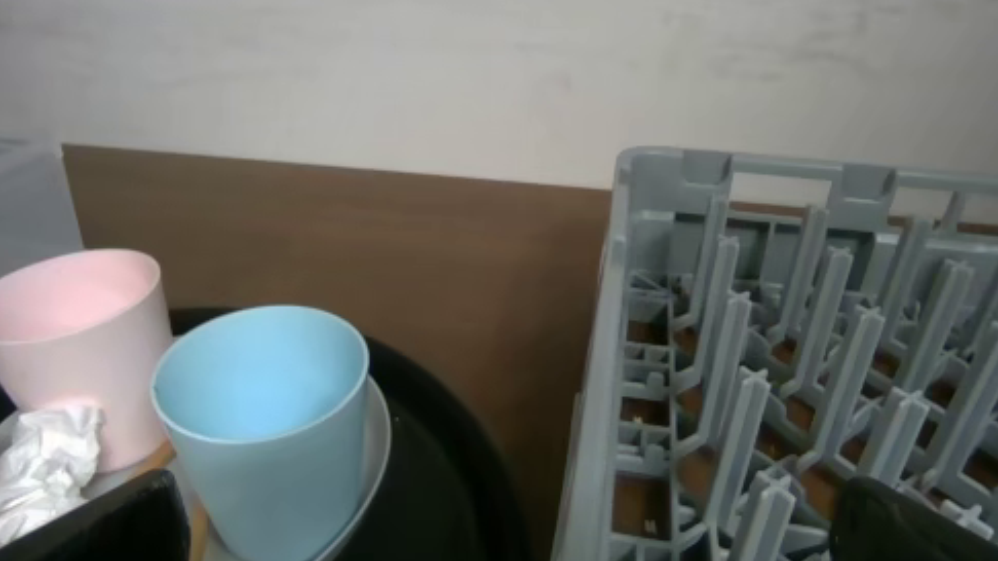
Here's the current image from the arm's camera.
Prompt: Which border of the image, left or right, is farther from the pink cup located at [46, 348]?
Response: right

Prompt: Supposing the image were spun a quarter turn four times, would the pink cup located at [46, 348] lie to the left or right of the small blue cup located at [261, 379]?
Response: left

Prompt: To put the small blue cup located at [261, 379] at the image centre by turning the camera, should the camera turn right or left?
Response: left

